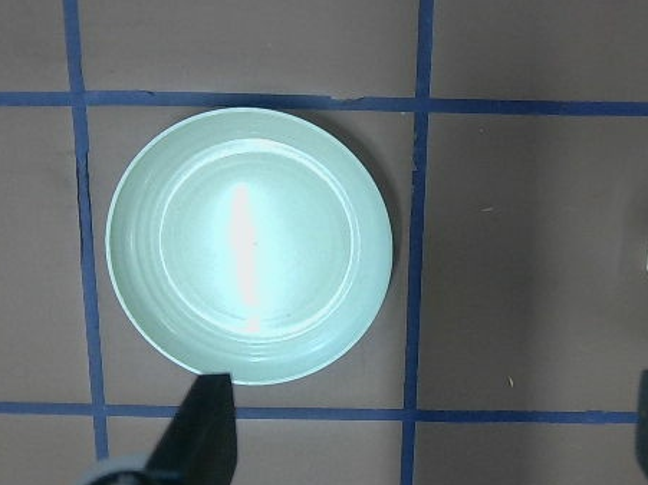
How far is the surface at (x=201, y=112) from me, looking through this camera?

Estimated at 48 cm.

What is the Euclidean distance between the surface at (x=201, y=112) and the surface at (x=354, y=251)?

roughly 15 cm

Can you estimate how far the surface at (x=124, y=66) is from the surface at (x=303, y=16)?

Looks like 13 cm.

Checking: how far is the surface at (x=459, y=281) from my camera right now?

Estimated at 49 cm.

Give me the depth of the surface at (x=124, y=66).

That's 48 cm.

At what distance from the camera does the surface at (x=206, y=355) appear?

Around 50 cm.

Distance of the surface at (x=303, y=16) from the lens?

Roughly 46 cm from the viewpoint.

